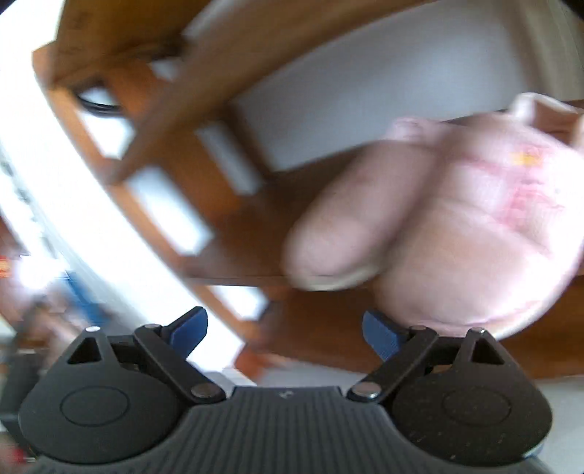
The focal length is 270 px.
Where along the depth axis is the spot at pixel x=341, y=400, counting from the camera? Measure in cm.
The camera is 5.5 cm from the spot at pixel x=341, y=400.
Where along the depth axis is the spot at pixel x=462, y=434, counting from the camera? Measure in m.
That's 0.039 m.
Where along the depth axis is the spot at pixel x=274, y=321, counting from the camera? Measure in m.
About 0.520 m from the camera.
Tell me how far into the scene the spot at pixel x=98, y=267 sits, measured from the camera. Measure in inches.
15.3 in.
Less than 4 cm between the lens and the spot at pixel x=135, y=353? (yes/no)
No
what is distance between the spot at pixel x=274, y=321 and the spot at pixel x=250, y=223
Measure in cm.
20.4 cm
